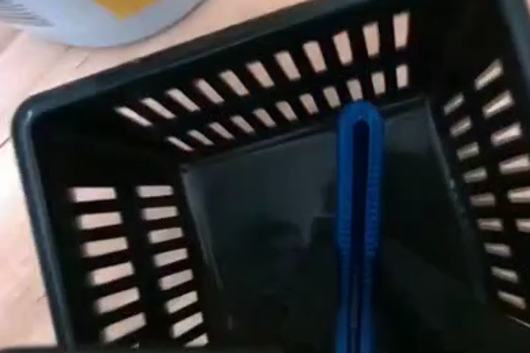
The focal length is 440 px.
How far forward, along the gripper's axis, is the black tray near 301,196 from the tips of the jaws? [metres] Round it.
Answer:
Around 0.03 metres forward.
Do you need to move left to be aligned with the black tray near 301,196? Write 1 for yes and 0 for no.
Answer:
1
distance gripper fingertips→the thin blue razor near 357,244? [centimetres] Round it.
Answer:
1 centimetre from the fingertips.
